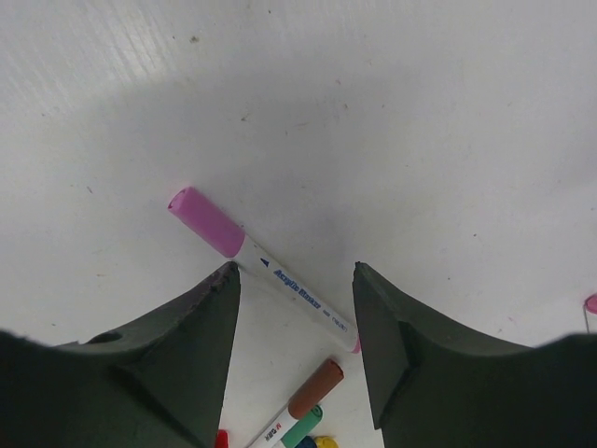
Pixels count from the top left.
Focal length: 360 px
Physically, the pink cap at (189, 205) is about 0.032 m in length.
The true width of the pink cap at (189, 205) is 0.012 m.
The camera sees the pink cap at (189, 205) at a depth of 0.135 m.
